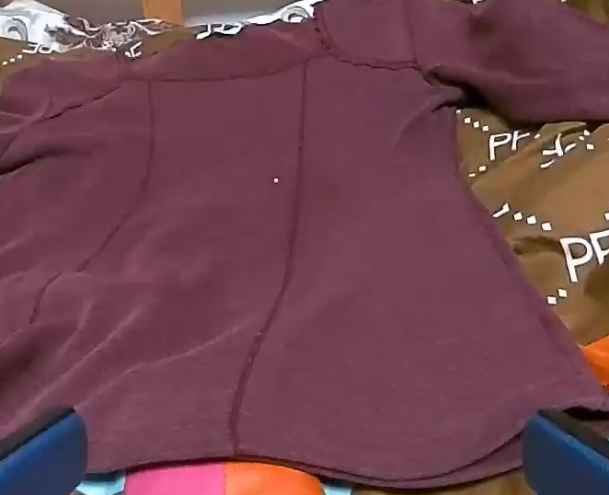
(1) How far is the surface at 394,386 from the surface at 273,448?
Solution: 6.1 cm
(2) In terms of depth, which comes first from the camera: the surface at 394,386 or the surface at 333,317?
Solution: the surface at 394,386
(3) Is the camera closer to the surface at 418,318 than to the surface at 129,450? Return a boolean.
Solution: false
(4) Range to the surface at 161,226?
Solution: 43.5 cm
